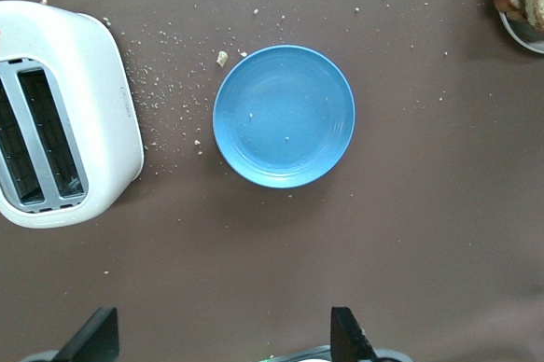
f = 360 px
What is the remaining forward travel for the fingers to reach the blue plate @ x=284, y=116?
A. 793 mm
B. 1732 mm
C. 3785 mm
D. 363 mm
D
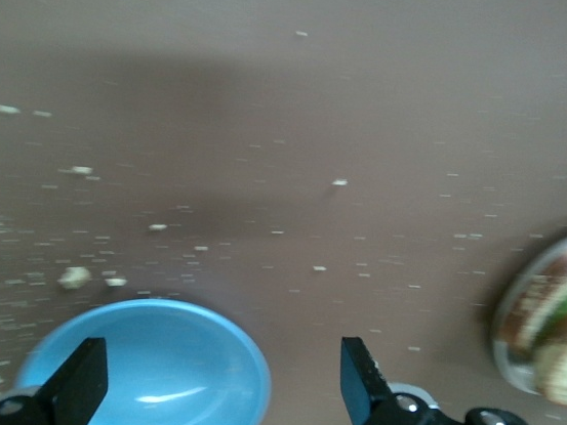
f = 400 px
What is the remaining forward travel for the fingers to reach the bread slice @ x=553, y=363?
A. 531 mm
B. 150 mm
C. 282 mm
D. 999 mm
B
